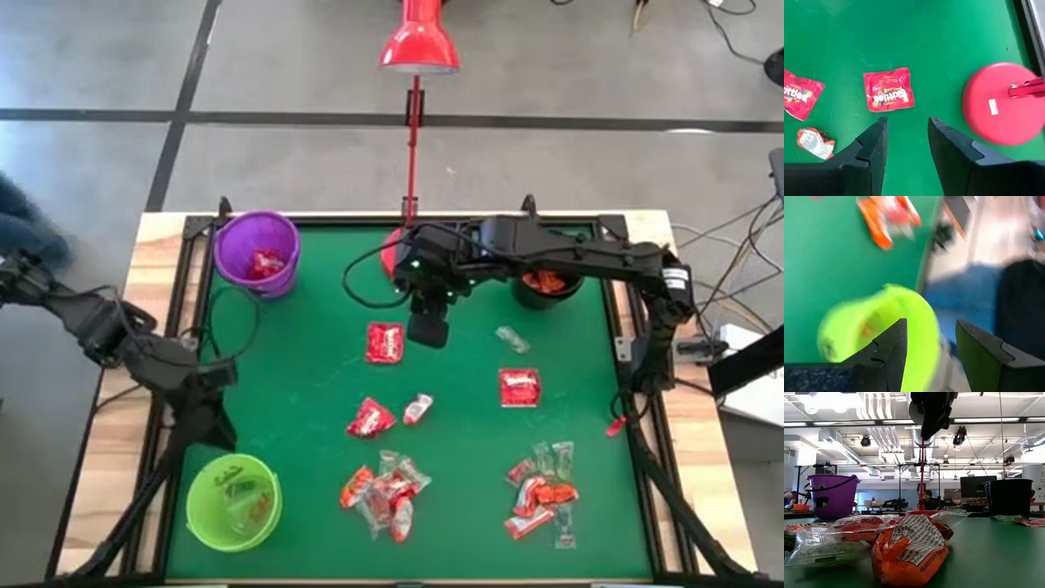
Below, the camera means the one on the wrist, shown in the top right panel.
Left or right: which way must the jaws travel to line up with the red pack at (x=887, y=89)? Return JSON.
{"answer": "left"}
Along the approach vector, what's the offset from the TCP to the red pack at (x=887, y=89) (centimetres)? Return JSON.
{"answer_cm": 20.0}
